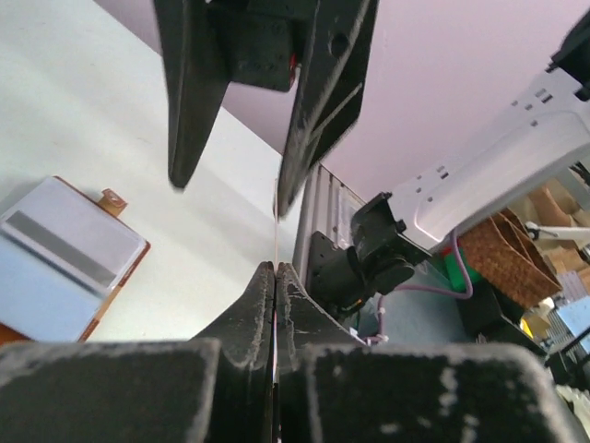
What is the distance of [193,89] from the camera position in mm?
187

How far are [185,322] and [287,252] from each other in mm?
199

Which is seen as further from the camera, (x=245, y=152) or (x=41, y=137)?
(x=245, y=152)

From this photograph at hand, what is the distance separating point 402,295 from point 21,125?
0.579 m

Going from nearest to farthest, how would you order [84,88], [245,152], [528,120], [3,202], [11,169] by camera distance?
[3,202] → [11,169] → [528,120] → [84,88] → [245,152]

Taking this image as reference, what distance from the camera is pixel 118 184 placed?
390 millimetres

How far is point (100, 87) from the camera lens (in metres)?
0.461

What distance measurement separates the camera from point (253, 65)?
181mm

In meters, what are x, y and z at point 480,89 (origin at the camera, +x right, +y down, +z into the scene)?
(0.300, -0.214, 0.649)

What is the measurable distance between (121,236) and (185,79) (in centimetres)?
19.1

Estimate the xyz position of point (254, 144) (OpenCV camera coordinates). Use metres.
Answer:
(-0.065, -0.124, 0.639)

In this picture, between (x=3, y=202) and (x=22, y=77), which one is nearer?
(x=3, y=202)

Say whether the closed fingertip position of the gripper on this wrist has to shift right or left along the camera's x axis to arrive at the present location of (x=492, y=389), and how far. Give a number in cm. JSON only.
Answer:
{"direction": "right", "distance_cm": 2.3}

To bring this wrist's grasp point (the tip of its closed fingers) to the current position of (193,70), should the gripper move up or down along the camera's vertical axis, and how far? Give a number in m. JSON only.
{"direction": "up", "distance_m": 0.089}

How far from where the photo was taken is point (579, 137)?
336 mm

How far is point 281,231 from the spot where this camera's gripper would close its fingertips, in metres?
0.394

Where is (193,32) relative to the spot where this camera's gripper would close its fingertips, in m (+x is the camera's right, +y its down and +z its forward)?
(-0.039, -0.103, 0.026)

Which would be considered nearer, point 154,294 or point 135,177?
point 154,294

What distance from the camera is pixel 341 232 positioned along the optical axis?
2.130ft

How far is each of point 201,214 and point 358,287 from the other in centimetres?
20.2

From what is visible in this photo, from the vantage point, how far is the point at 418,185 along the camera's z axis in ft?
1.348

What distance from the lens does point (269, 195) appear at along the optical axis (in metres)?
0.578

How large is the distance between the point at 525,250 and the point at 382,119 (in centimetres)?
40.8

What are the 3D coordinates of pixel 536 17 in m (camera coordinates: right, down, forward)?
(0.348, -0.294, 0.581)

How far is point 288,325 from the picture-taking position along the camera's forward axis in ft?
0.282

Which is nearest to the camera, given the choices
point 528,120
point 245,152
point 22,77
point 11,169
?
point 11,169

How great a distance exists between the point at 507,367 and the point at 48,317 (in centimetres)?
29.0
